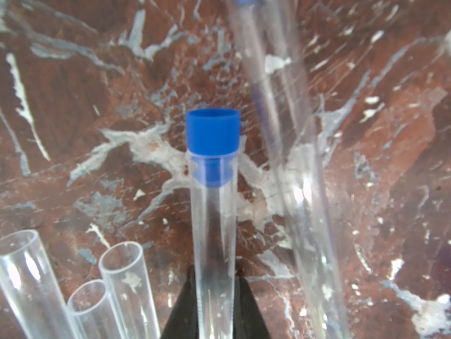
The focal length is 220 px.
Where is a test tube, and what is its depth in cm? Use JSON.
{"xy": [122, 264], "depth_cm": 9.1}
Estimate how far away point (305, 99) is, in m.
0.069
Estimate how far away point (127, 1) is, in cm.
6.1
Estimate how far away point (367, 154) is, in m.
0.074
